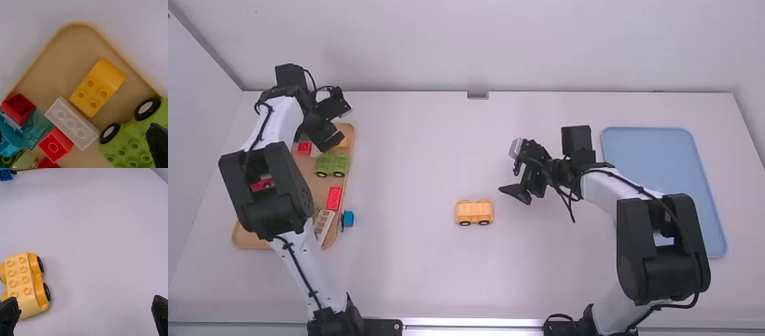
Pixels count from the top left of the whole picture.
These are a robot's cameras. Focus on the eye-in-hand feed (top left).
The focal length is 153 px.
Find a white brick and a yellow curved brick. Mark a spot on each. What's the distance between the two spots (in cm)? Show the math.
White brick: at (72, 122), depth ≈ 17.9 cm
Yellow curved brick: at (98, 87), depth ≈ 15.0 cm
Offset across the image ≈ 5.1 cm
Depth offset = 17.9 − 15.0 = 2.9 cm
Distance = √(offset across the image² + depth offset²) = √(5.1² + 2.9²) = 5.9 cm
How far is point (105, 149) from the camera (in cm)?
15.7
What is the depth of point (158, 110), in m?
0.130
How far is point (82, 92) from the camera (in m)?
0.158
